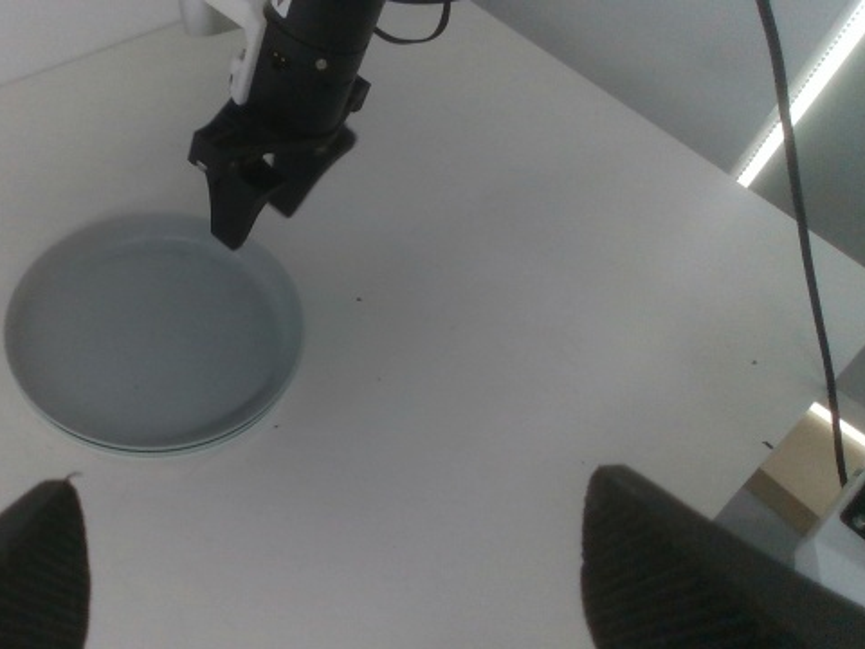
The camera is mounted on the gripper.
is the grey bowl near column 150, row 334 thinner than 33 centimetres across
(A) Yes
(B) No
(A) Yes
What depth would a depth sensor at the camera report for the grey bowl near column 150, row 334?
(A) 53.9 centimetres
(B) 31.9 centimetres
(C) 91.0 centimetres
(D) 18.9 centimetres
(A) 53.9 centimetres
